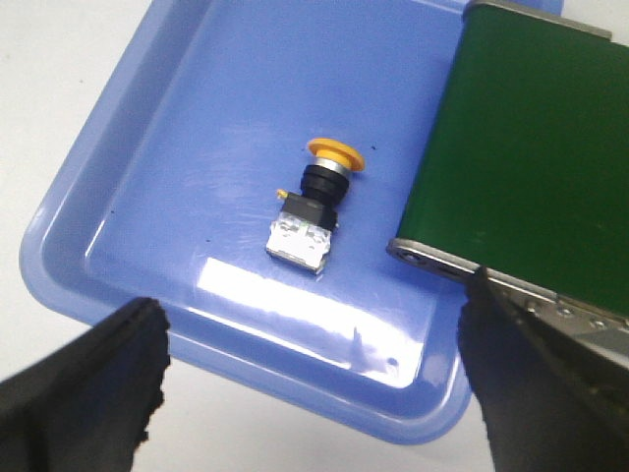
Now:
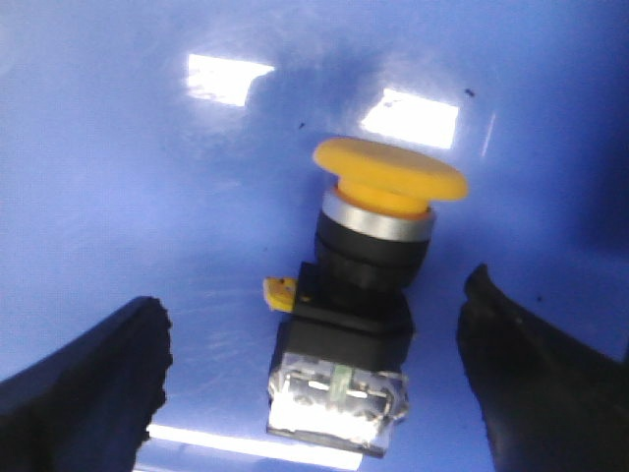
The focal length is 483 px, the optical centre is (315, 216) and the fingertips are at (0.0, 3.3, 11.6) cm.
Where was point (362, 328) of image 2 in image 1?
[315, 207]
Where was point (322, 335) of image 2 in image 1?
[298, 206]
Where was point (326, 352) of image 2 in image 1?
[298, 214]
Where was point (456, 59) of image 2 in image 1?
[369, 135]
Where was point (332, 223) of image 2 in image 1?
[311, 165]
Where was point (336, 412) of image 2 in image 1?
[299, 245]
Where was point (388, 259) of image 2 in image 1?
[331, 177]
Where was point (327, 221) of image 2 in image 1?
[309, 166]
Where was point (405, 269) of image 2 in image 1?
[338, 187]
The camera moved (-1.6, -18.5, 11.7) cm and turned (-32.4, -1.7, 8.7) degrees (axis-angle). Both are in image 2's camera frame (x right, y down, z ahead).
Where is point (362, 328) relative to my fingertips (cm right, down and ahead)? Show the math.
Same point in image 1: (315, 207)
Lens distortion: small
With the camera's turn undone = (315, 207) rotated by (32.4, 1.7, -8.7) degrees = (305, -103)
Parallax in y = -103 - 328 = -431 px
Pixels from centre = -103 - 216 = -319 px
Depth = (focal length * move down - pixels from centre * move ahead) / parallax = (483 * (-18.5) - (-319) * 11.7) / (-431) = (-8935.5 - (-3732.3)) / (-431) = -5203.2 / (-431) = 12.1 cm
Right of the camera = (x - centre x) * depth / focal length = (362 - 315) * 12.1 / 483 = 1.2 cm
Down from the camera = (y - centre y) * depth / focal length = (328 - 216) * 12.1 / 483 = 2.8 cm
From the fingertips = (right, down, depth) - fingertips = (1.2, 2.8, 12.1) - (0.0, 3.3, 11.6) = (1.2, -0.5, 0.5) cm
Would the fingertips close on that exact spot? maybe
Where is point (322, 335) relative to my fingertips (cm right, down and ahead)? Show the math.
Same point in image 1: (298, 206)
Lens distortion: small
With the camera's turn undone = (298, 206) rotated by (32.4, 1.7, -8.7) degrees = (285, -101)
Parallax in y = -101 - 335 = -436 px
Pixels from centre = -101 - 216 = -317 px
Depth = (focal length * move down - pixels from centre * move ahead) / parallax = (483 * (-18.5) - (-317) * 11.7) / (-436) = (-8935.5 - (-3708.9)) / (-436) = -5226.6 / (-436) = 12.0 cm
Right of the camera = (x - centre x) * depth / focal length = (322 - 315) * 12.0 / 483 = 0.2 cm
Down from the camera = (y - centre y) * depth / focal length = (335 - 216) * 12.0 / 483 = 3.0 cm
From the fingertips = (right, down, depth) - fingertips = (0.2, 3.0, 12.0) - (0.0, 3.3, 11.6) = (0.2, -0.3, 0.4) cm
Would the fingertips close on that exact spot? yes
